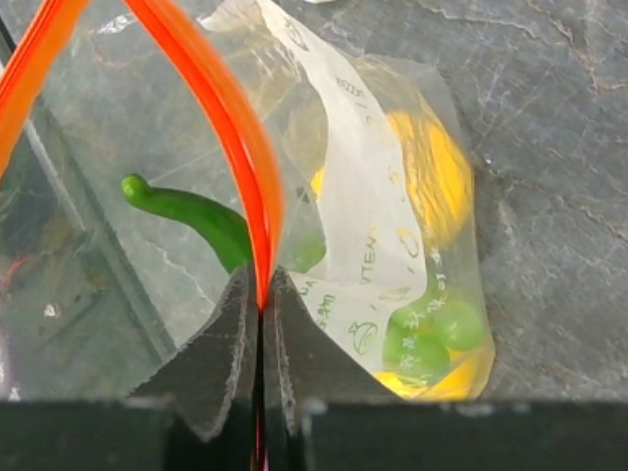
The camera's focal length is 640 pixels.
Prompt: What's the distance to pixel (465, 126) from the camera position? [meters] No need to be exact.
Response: Close to 0.35 m.

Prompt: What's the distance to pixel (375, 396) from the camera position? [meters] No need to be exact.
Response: Close to 0.08 m.

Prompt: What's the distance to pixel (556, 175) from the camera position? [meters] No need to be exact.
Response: Close to 0.33 m.

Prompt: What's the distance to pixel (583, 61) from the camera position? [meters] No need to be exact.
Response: Close to 0.33 m.

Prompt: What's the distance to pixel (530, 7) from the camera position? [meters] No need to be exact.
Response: Close to 0.34 m.

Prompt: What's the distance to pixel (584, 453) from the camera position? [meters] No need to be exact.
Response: Close to 0.03 m.

